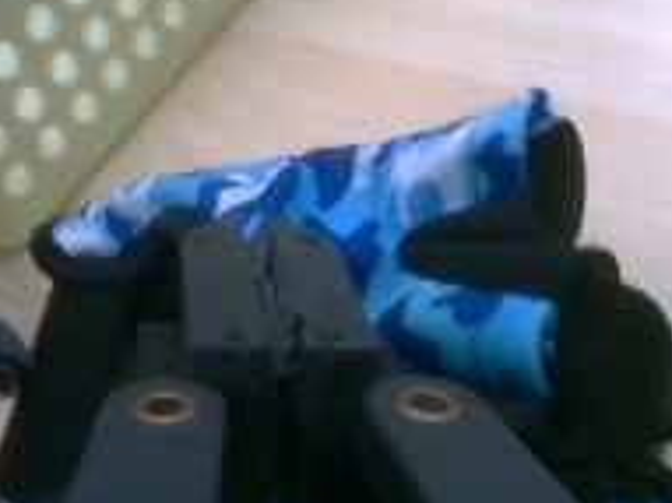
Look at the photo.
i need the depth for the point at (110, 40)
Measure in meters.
Around 0.213 m.
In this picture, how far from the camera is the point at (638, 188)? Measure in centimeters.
Depth: 19.4 cm.
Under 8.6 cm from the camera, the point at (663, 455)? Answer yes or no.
No
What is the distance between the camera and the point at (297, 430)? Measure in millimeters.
Roughly 79 mm.
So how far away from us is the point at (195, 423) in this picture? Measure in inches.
2.6 in from the camera.
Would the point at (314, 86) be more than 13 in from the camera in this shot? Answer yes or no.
No
